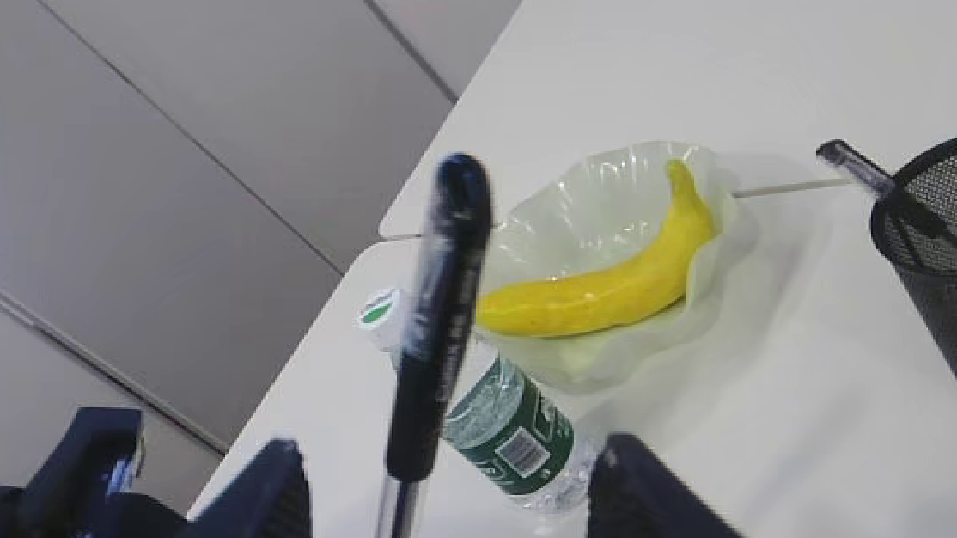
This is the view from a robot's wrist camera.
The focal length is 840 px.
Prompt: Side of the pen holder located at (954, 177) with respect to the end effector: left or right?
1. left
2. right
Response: 2

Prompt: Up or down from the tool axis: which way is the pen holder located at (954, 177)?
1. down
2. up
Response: 1

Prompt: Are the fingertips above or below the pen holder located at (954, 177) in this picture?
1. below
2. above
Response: 1

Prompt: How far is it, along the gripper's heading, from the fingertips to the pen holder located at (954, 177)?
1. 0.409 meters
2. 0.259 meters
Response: 2

